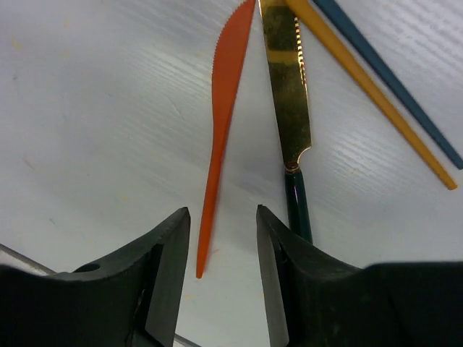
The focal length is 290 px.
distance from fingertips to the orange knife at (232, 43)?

about 8.3 cm

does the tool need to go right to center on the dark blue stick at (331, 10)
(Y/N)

Y

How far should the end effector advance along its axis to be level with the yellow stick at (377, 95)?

about 2.9 cm

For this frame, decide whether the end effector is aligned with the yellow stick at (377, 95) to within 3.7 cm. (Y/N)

N

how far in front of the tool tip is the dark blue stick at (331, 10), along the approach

about 4.4 cm

